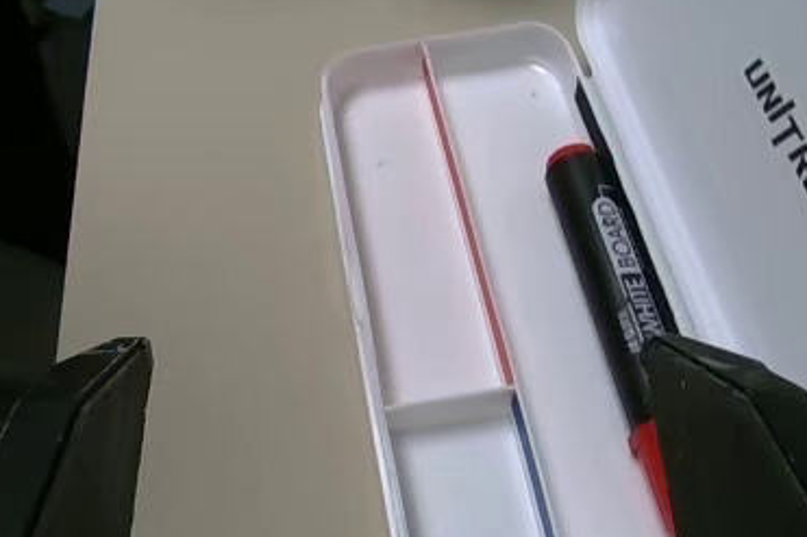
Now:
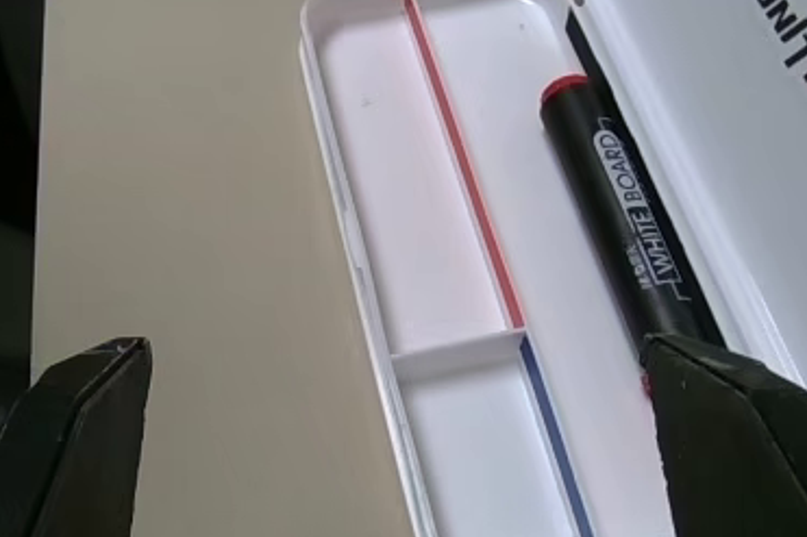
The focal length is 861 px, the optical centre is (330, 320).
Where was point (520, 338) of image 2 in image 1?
[511, 394]
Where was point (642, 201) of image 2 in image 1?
[636, 267]
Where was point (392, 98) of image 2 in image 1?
[406, 161]
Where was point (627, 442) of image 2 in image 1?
[611, 501]
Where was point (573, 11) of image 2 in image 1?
[581, 82]
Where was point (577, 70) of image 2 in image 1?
[583, 138]
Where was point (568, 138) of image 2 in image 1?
[570, 203]
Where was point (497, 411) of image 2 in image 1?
[485, 465]
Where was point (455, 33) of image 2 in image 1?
[469, 100]
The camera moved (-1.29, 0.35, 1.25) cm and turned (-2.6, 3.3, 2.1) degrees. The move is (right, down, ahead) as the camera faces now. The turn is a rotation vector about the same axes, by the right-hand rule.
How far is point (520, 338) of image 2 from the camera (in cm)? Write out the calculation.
Same point in image 1: (511, 394)
Lens distortion: small
With the camera's turn undone = (511, 394) rotated by (2.6, -3.3, -2.1) degrees = (461, 349)
Shift in x = 461 - 520 = -59 px
Pixels from centre = 461 - 330 = 131 px
Depth = (focal length * move right - pixels from centre * move ahead) / shift = (861 * (-1.29) - 131 * 1.25) / (-59) = (-1110.69 - 163.75) / (-59) = -1274.44 / (-59) = 21.6 cm
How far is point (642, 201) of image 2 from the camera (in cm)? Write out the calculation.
Same point in image 1: (636, 267)
Lens distortion: small
With the camera's turn undone = (636, 267) rotated by (2.6, -3.3, -2.1) degrees = (580, 219)
Shift in x = 580 - 642 = -62 px
Pixels from centre = 580 - 330 = 250 px
Depth = (focal length * move right - pixels from centre * move ahead) / shift = (861 * (-1.29) - 250 * 1.25) / (-62) = (-1110.69 - 312.5) / (-62) = -1423.19 / (-62) = 23.0 cm
